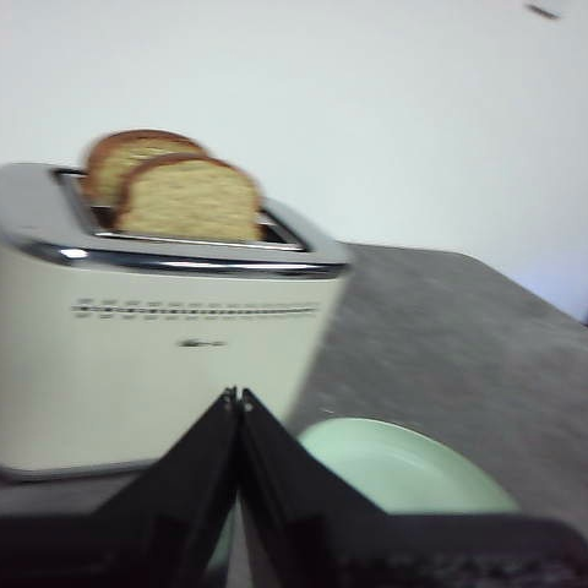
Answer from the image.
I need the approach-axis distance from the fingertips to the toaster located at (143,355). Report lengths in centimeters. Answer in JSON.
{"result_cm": 19.2}
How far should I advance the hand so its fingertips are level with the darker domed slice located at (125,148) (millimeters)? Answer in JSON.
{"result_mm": 282}
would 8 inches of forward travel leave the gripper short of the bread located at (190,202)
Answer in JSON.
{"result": true}
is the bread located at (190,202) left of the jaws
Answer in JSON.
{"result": true}
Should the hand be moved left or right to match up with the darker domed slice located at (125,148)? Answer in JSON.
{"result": "left"}
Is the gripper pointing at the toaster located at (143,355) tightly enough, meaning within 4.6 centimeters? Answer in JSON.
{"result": false}
